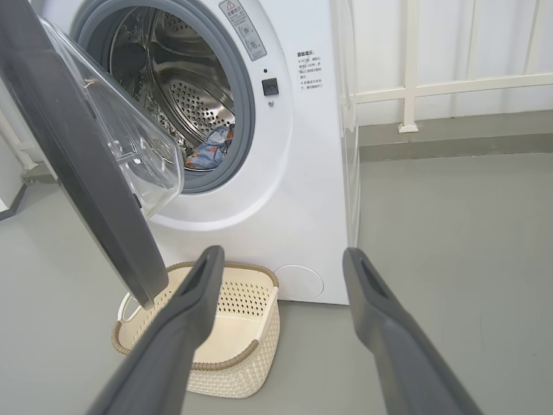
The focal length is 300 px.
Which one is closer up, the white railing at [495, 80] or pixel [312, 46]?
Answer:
pixel [312, 46]
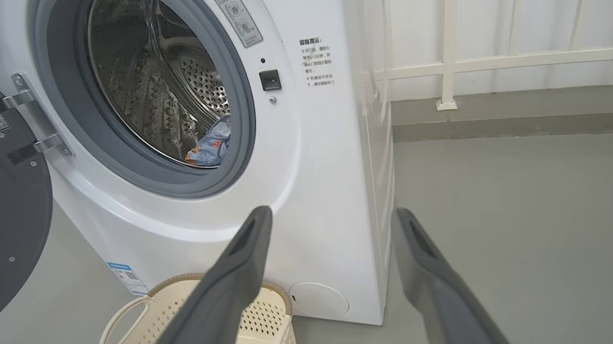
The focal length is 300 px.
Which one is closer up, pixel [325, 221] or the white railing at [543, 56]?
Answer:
pixel [325, 221]
